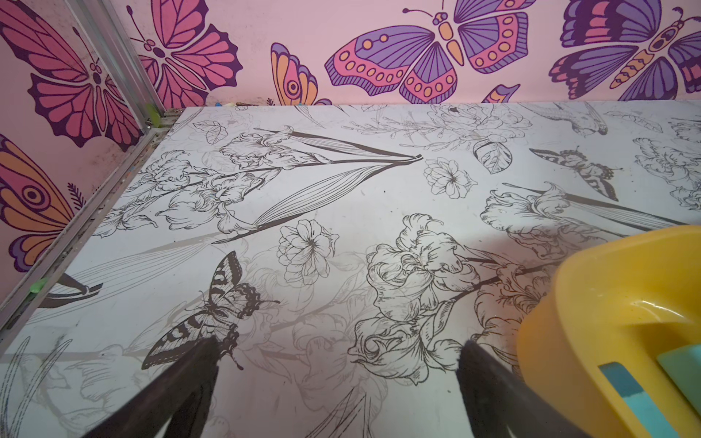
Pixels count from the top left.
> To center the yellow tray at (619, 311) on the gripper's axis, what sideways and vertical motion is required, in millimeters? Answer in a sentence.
To center the yellow tray at (619, 311) on the tool axis, the gripper moves 203 millimeters right and 52 millimeters down.
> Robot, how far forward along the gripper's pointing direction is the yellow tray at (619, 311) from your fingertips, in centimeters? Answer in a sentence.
The forward distance from the fingertips along the approach axis to the yellow tray at (619, 311) is 6.9 centimeters.
